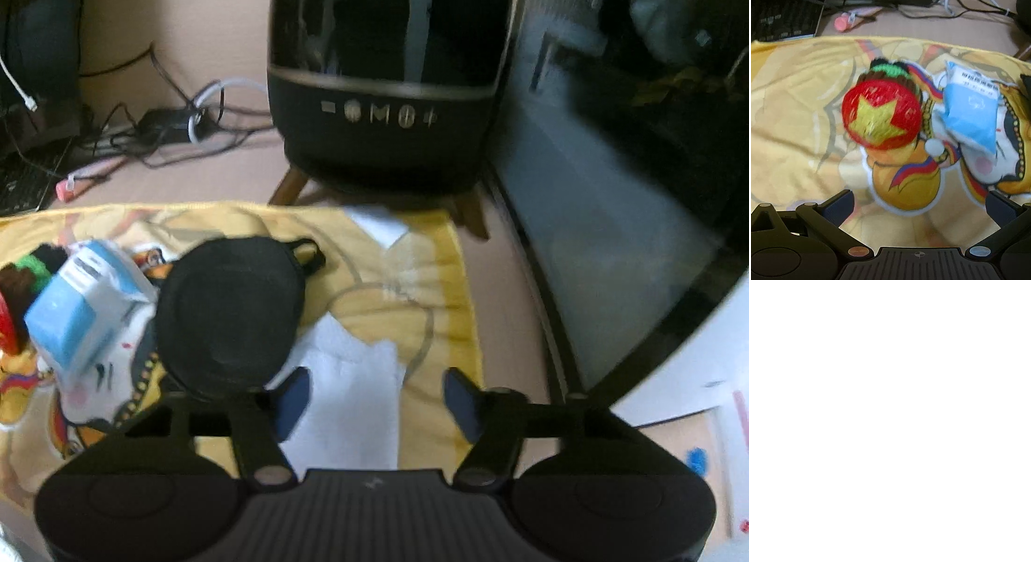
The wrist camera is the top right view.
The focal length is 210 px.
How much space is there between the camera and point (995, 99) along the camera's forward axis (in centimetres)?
21.0

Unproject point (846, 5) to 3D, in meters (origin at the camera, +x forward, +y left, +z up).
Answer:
(0.395, 0.113, 0.305)

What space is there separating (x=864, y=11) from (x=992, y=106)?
1.133 feet

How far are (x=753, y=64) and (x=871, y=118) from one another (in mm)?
319

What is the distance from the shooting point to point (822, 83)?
0.951 ft

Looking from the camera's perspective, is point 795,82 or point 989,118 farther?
point 795,82

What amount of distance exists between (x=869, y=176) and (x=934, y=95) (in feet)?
0.451

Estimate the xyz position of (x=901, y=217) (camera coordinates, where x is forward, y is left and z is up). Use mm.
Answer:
(191, -8, -74)

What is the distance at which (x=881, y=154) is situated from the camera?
0.225 metres

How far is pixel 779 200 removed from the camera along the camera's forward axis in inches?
7.92

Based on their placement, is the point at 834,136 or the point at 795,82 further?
the point at 795,82

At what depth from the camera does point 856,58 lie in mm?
319

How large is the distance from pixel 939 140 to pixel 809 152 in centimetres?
15.1

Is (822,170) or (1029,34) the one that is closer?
(822,170)

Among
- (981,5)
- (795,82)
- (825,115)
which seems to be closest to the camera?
(825,115)

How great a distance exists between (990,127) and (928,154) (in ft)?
0.241

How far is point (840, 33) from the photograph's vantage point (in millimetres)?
350

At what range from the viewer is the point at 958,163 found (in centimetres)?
21.7

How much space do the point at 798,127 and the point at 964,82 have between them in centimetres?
21.0

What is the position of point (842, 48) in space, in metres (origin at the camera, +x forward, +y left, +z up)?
(0.337, 0.090, 0.160)

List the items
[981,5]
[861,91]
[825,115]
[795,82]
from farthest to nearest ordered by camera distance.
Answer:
[981,5], [795,82], [825,115], [861,91]

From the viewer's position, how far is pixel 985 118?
199 mm

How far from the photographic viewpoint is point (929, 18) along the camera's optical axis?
1.319ft
